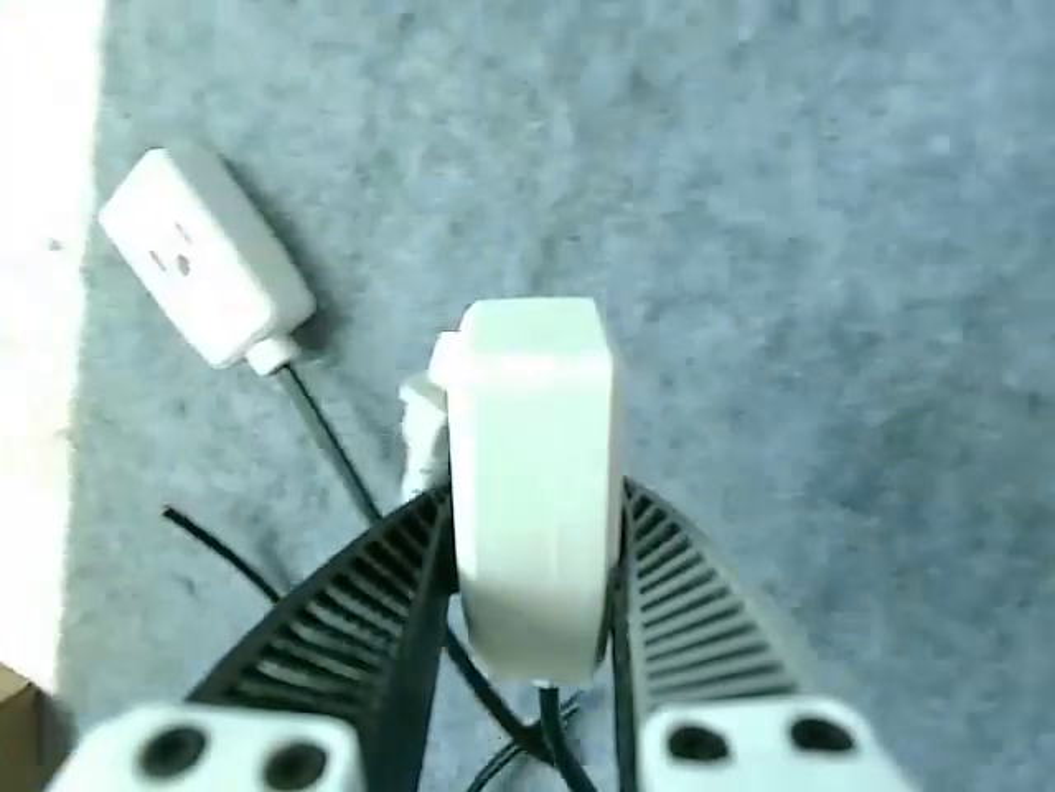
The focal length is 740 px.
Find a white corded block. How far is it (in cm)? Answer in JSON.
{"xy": [528, 447], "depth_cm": 10.0}
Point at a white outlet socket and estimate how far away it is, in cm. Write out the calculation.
Position in the image: (206, 254)
Edge pixels: (137, 162), (267, 338)
Span in the image = √((267 − 137)² + (338 − 162)²) = 219 px
Physical span ≈ 5.2 cm
Distance from the camera = focal length × physical span / span in the image = 740 × 5.2 / 219 = 17.6 cm
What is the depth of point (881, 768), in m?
0.071
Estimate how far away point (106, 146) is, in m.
0.208
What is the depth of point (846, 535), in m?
0.160
